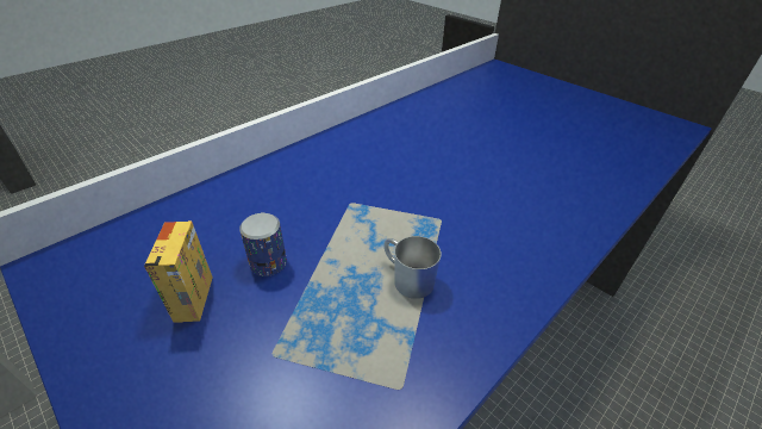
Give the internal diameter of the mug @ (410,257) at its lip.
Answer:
8.3cm
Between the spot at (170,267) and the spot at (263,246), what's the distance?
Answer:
16.5cm
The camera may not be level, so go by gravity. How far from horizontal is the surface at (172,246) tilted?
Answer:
0 degrees
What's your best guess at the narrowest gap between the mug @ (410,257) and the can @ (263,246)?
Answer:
19.9cm
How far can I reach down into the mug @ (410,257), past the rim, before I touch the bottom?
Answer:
8.4cm
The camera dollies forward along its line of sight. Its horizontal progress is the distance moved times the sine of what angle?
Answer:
50 degrees
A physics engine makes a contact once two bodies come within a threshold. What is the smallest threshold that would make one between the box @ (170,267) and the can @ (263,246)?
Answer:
7.3cm
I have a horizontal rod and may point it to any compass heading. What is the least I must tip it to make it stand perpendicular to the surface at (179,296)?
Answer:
0 degrees
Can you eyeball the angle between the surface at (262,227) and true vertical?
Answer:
90 degrees
